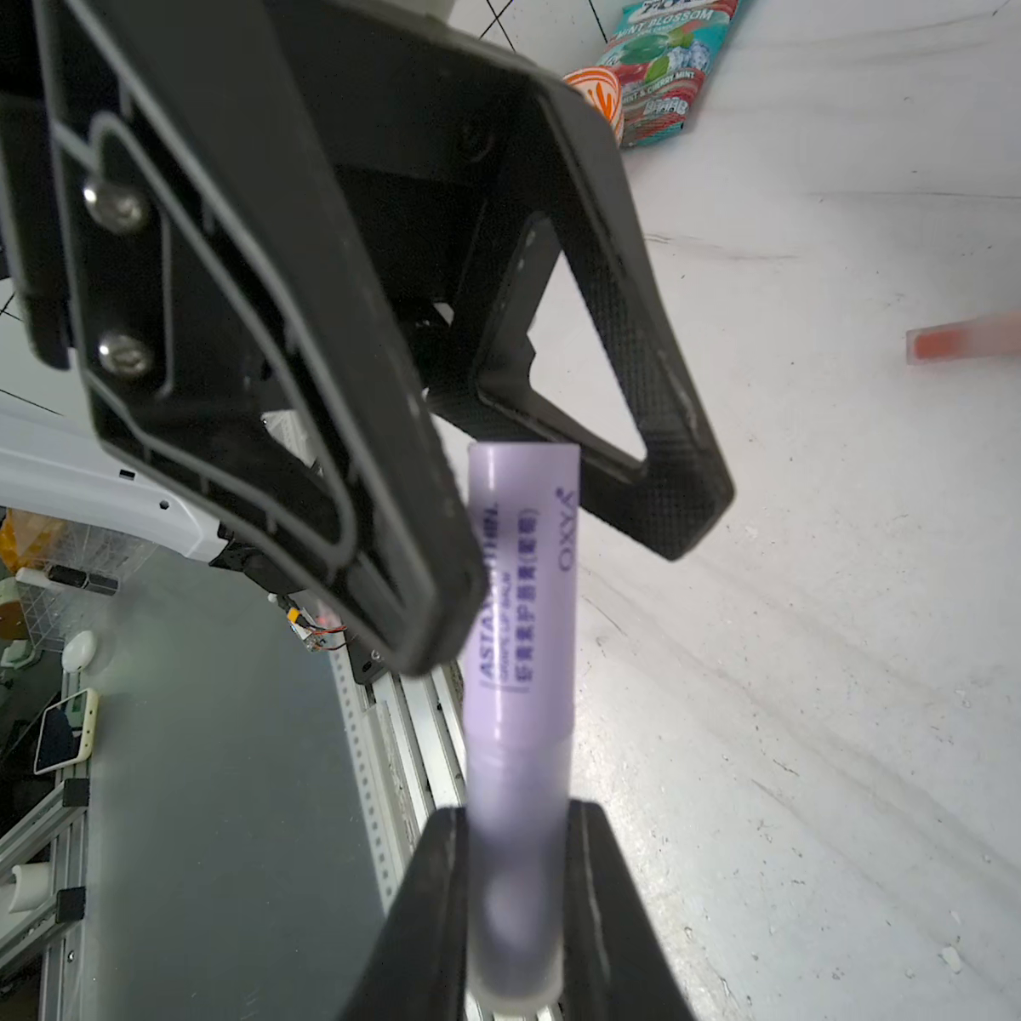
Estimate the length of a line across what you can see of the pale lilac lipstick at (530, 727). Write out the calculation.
True size: about 1.5 cm
Opposite edges: (463, 726), (574, 729)
Size in the image = sqrt((574 - 463)^2 + (729 - 726)^2) = 111 px
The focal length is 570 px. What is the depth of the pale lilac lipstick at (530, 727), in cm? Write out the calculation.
Depth = focal length * true size / size in the image = 570 * 1.5 / 111 = 7.7 cm
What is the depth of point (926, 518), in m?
0.30
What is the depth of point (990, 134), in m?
0.35
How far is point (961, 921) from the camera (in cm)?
25.1
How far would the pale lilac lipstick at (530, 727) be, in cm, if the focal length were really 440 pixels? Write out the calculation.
Depth = focal length * true size / size in the image = 440 * 1.5 / 111 = 5.9 cm
